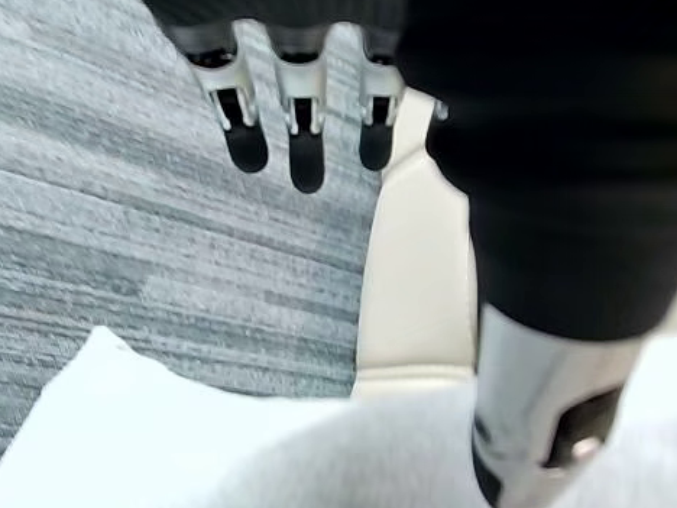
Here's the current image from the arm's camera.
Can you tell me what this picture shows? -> Black and silver robotic fingers reach over a white, cloth-like surface and a cream-coloured padded object, with a streaked grey floor beyond.
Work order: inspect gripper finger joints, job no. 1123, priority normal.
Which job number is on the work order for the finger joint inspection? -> The job number is 1123.
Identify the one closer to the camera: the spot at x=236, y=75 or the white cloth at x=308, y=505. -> white cloth at x=308, y=505
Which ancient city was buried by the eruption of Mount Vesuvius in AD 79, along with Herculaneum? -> Pompeii
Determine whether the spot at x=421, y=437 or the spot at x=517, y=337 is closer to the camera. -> spot at x=517, y=337
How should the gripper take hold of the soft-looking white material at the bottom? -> Gently pinch a loose edge.
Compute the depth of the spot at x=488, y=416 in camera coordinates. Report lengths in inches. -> 3.2
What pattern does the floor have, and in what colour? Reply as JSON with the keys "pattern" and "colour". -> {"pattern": "streaky stripes", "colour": "grey"}
